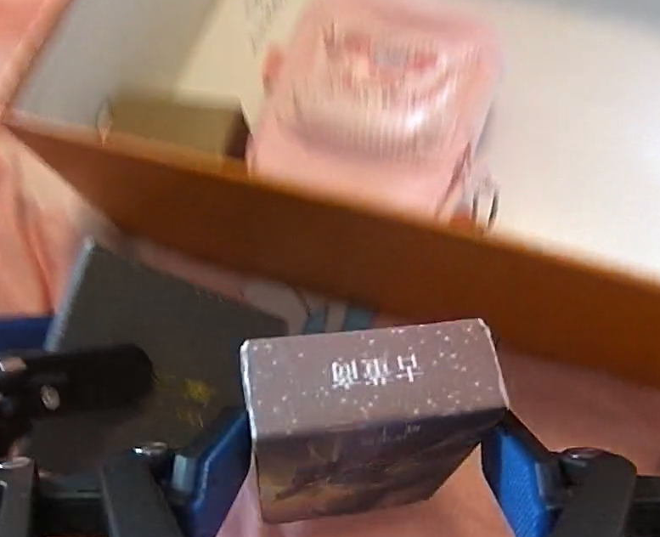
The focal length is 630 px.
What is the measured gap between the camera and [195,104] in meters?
0.273

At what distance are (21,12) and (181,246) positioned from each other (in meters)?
0.174

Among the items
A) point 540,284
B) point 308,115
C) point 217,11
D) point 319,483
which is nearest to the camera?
point 319,483

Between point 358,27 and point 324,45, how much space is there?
0.060 ft

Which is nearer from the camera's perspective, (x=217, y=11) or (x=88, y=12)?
(x=88, y=12)

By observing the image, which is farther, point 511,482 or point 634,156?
point 634,156

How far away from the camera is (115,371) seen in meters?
0.165

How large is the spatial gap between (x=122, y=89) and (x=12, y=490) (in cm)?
24.1

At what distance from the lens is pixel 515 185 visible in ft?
0.981

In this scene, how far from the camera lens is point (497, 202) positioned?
0.297 m

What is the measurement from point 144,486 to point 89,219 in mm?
247

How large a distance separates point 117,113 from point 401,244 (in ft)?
0.522

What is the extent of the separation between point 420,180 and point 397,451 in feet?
0.498

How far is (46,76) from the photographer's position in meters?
0.231

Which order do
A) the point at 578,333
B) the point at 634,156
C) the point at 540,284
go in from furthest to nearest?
the point at 634,156 > the point at 578,333 > the point at 540,284

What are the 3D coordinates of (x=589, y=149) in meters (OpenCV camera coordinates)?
(0.131, -0.061, 0.300)

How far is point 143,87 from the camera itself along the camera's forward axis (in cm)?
29.7

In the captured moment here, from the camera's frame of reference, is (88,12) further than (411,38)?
No

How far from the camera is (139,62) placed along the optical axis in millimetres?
289

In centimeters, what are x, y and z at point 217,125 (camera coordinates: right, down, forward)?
(-4.9, -6.1, 26.8)

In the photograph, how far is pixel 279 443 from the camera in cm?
11.2

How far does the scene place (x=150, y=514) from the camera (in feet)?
0.251

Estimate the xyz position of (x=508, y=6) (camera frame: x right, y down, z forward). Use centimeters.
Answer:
(10.1, -15.1, 33.4)
